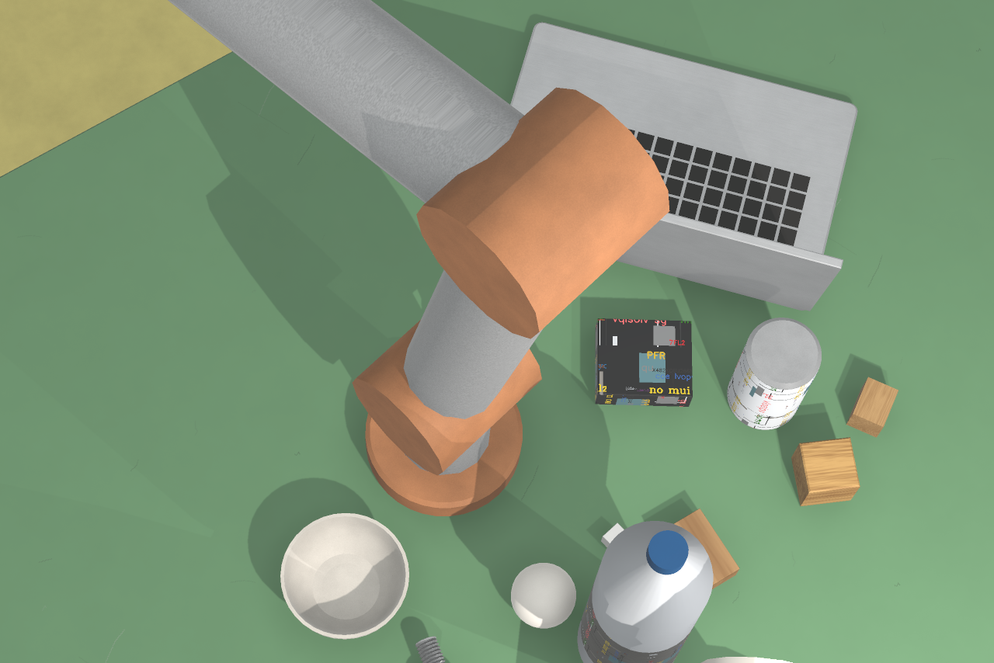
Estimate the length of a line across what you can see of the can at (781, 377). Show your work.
True size ≈ 6.4 cm
Endpoints: (740, 357), (807, 390)
Size in pixels = √((807 − 740)² + (390 − 357)²) = 75 px
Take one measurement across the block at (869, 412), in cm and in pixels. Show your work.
True size ≈ 4.6 cm
Endpoints: (862, 431), (882, 383)
Size in pixels = √((882 − 862)² + (431 − 383)²) = 52 px
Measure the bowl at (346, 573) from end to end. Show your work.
True size ≈ 10.9 cm
Endpoints: (299, 620), (389, 531)
Size in pixels = √((389 − 299)² + (620 − 531)²) = 127 px
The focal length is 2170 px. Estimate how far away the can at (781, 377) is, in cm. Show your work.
Distance = focal length × true size ÷ size in pixels = 2170 × 6.4 ÷ 75 = 185.2 cm
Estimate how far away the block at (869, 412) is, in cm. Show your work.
Distance = focal length × true size ÷ size in pixels = 2170 × 4.6 ÷ 52 = 192.0 cm
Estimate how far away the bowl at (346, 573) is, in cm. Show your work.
Distance = focal length × true size ÷ size in pixels = 2170 × 10.9 ÷ 127 = 186.2 cm
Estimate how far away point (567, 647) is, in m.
1.892
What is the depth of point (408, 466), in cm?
190.7
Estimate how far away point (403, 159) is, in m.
1.345
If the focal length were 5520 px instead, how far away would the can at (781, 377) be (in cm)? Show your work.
Distance = focal length × true size ÷ size in pixels = 5520 × 6.4 ÷ 75 = 471.0 cm
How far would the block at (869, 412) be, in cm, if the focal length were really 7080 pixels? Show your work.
Distance = focal length × true size ÷ size in pixels = 7080 × 4.6 ÷ 52 = 626.3 cm
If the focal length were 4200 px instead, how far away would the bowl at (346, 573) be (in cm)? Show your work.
Distance = focal length × true size ÷ size in pixels = 4200 × 10.9 ÷ 127 = 360.5 cm
